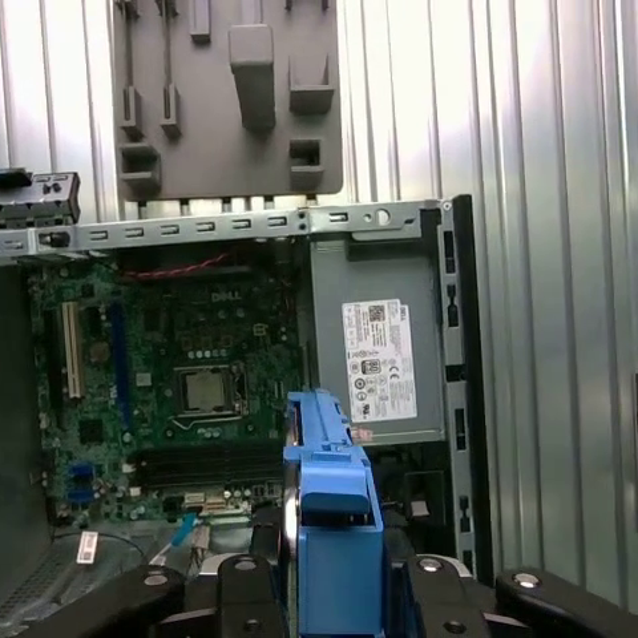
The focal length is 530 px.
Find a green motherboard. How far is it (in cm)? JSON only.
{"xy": [165, 372], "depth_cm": 48.0}
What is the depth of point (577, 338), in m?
0.499
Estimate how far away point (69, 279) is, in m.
0.478
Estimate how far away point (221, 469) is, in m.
0.480
